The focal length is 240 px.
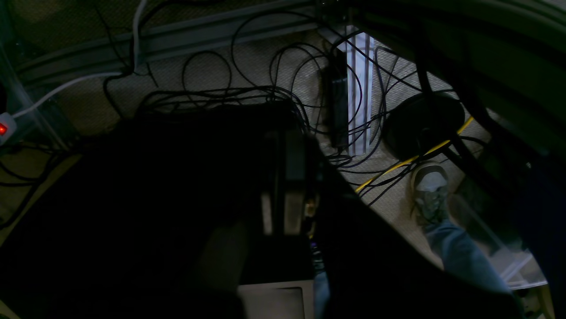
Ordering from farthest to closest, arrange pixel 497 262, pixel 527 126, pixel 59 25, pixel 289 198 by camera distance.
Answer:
pixel 497 262 > pixel 59 25 > pixel 527 126 > pixel 289 198

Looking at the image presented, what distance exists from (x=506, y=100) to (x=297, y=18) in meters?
0.445

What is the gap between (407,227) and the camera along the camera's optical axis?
96.5 cm

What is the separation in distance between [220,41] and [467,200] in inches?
36.79

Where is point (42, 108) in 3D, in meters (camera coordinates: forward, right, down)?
(0.601, -0.624, -0.135)

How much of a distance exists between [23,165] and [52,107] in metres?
0.170

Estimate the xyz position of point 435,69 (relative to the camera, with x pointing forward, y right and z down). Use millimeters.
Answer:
(197, 122, -76)

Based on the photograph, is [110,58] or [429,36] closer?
[429,36]

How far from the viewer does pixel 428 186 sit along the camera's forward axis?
812mm

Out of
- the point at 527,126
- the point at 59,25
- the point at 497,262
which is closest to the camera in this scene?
the point at 527,126

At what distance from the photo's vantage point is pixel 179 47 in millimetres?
518

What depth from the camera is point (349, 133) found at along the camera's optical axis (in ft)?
2.137

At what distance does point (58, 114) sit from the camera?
63.7cm

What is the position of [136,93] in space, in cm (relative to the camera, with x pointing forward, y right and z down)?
(63.1, -39.8, -18.1)

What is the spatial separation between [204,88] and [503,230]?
971 millimetres

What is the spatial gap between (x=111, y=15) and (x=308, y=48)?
442mm

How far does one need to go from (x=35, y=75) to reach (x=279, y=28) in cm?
56.7

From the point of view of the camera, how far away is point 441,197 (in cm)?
82.2

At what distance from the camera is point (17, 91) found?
54.1 centimetres

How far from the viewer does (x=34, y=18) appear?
0.515 meters

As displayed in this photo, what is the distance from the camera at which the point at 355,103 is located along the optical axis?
603 millimetres

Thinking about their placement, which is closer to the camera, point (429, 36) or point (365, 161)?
point (429, 36)

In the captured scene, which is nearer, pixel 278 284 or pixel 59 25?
pixel 278 284
